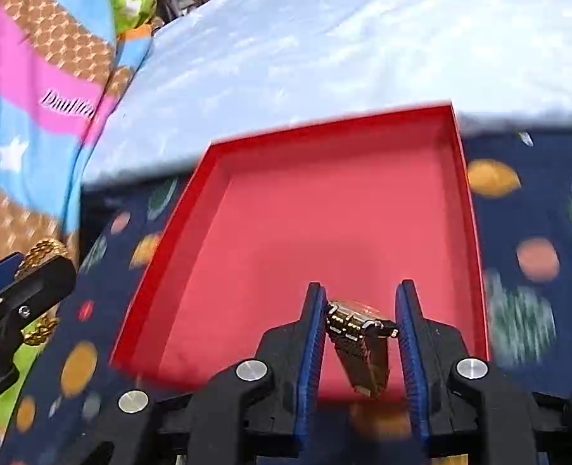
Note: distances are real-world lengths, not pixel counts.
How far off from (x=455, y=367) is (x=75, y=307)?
1.371 feet

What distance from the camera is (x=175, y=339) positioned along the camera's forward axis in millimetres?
301

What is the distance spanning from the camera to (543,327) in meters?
0.199

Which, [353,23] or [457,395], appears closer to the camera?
[457,395]

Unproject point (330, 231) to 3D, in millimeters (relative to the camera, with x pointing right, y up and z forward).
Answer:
(36, 1, 319)

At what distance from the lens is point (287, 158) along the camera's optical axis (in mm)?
372

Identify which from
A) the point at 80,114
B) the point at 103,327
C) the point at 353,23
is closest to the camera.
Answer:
the point at 103,327

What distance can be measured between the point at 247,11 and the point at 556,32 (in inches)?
25.11

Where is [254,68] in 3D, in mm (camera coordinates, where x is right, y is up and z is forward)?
(-50, 225, 514)

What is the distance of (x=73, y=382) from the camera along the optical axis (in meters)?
0.316

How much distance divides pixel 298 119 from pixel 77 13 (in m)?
0.592

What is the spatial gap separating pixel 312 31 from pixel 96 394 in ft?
1.805

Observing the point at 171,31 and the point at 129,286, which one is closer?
the point at 129,286

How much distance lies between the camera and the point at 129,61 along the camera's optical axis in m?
0.701

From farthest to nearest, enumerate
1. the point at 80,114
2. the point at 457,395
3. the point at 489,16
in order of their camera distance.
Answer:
1. the point at 80,114
2. the point at 489,16
3. the point at 457,395

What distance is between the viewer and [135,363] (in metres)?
0.261

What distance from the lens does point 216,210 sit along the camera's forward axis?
0.388m

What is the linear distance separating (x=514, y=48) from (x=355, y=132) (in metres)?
0.229

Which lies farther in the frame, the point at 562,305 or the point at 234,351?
the point at 234,351

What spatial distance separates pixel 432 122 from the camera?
311 mm

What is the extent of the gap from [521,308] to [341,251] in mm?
141

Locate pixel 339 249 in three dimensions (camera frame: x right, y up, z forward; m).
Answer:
(0.041, -0.013, 0.305)

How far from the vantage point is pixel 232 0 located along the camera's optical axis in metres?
0.843
